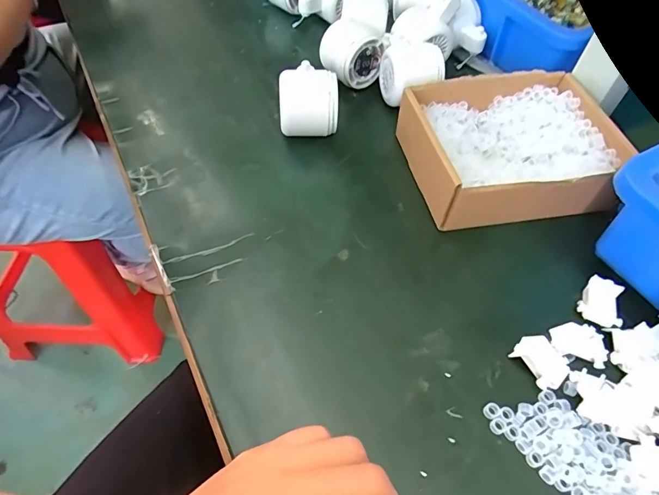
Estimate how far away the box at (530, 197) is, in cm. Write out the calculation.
Endpoints: (407, 164), (626, 136)
Actual size ≈ 19.8 cm
Size in the image = √((626 − 407)² + (164 − 136)²) = 221 px
Focal length ≈ 420 px
Distance = focal length × actual size / size in the image = 420 × 19.8 / 221 = 37.6 cm
